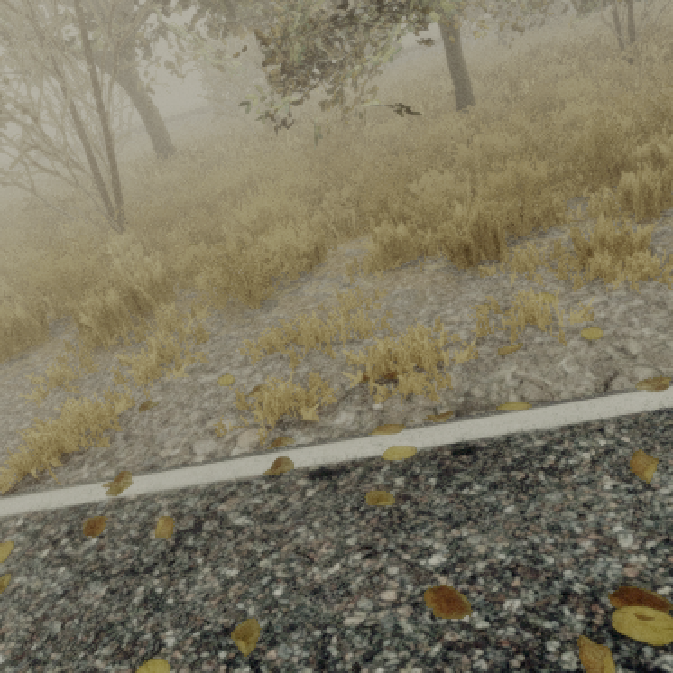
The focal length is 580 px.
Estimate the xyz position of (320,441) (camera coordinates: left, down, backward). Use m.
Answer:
(0.09, 0.52, -2.84)

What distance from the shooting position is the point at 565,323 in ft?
11.2

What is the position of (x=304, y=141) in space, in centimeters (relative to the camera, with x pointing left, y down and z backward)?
(62, -352, -1043)

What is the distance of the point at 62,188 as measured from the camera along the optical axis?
13.6m

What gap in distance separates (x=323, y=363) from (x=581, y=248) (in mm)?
1910

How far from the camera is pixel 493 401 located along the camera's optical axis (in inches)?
113

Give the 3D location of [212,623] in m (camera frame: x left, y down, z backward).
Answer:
(0.41, 0.93, -1.85)

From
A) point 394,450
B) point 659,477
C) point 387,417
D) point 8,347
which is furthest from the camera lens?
point 8,347

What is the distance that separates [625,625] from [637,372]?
1534 mm

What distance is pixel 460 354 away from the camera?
3.28m

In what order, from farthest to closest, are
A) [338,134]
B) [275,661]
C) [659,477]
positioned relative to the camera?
[338,134] > [659,477] > [275,661]

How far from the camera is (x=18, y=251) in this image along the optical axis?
7.93 meters

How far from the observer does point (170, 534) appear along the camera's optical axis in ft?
7.48

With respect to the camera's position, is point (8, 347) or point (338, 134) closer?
point (8, 347)

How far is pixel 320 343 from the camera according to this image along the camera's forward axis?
3.77m

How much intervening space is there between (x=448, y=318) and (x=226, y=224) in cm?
370

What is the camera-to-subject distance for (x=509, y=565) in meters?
1.82

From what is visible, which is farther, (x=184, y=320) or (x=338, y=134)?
(x=338, y=134)

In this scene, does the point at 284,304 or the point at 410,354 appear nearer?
the point at 410,354

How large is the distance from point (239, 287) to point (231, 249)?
0.31 meters

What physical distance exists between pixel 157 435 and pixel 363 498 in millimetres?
1580

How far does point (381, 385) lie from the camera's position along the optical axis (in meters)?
3.29

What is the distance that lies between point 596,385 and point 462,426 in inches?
28.8
